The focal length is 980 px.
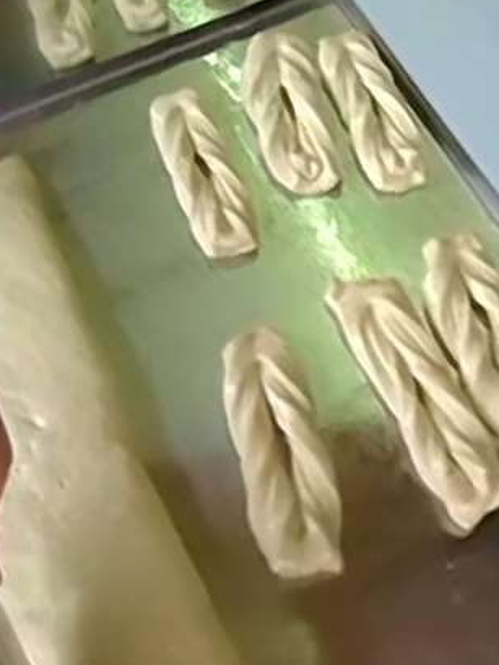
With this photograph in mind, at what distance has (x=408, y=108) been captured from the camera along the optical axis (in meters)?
0.591

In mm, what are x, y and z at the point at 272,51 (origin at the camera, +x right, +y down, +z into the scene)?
(15, -180, 616)

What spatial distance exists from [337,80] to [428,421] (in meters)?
0.224

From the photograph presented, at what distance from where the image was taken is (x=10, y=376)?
1.670ft

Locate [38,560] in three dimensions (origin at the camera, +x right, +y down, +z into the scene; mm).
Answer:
(-100, 106, 468)

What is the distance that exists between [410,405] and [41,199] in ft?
0.786

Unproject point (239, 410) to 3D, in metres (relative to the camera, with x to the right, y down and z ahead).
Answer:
(-0.006, 0.039, 0.515)

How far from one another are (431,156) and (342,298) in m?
0.108

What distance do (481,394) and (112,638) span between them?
21.5cm

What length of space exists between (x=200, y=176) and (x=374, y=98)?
11.5 centimetres

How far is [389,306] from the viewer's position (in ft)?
1.743

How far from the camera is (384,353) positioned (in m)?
0.520

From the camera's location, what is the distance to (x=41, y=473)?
19.59 inches

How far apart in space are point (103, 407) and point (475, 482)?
7.47 inches

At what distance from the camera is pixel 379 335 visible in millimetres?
524

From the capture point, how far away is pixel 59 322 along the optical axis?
21.01 inches

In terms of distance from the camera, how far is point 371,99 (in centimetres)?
59.0

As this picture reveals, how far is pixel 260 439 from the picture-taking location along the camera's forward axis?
0.505 m
